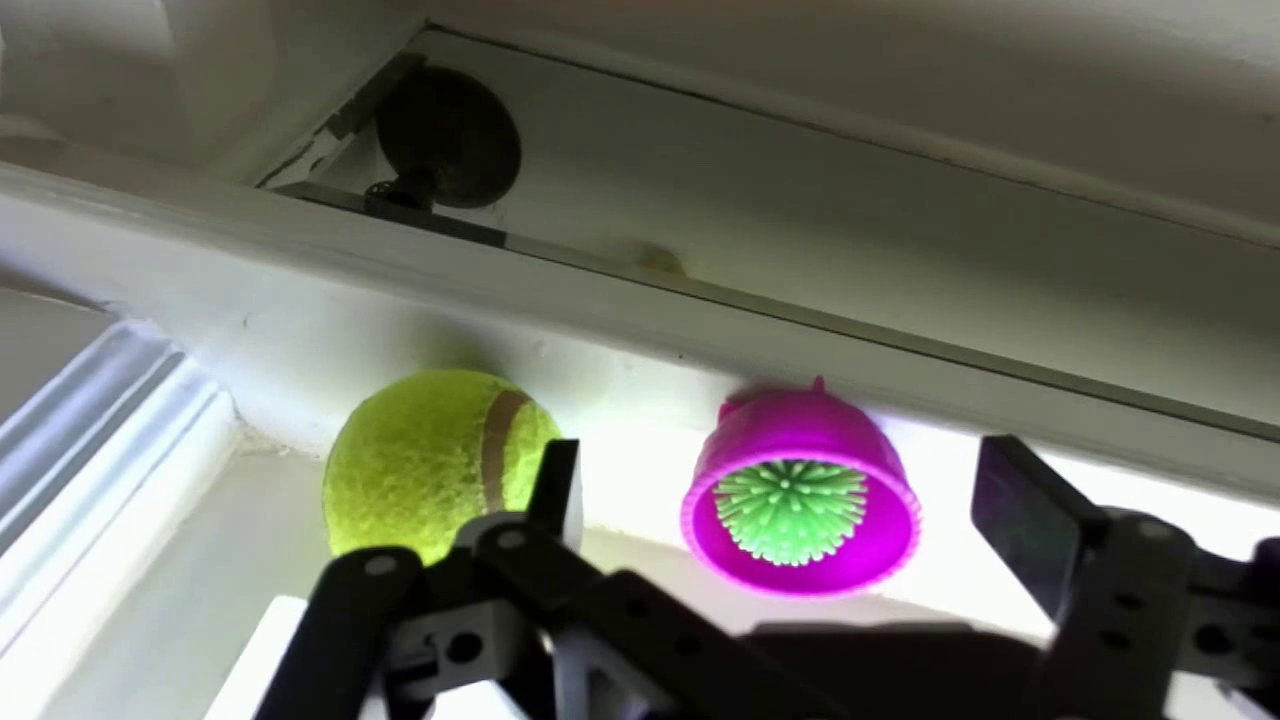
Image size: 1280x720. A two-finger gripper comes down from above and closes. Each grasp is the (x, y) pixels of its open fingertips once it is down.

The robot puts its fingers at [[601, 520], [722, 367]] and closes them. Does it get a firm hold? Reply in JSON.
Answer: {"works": false, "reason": "slips"}

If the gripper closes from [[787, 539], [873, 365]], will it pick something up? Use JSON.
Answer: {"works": true}

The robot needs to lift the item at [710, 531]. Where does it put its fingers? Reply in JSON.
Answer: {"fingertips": [[652, 457], [953, 456]]}

